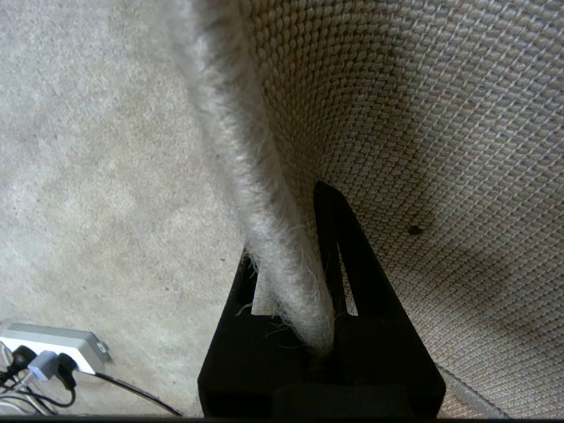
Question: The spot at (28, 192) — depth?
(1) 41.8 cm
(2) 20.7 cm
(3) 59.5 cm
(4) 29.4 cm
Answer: 1

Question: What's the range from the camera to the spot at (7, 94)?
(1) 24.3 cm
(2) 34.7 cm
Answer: 2

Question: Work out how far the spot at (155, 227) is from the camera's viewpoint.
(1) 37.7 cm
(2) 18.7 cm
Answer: 1

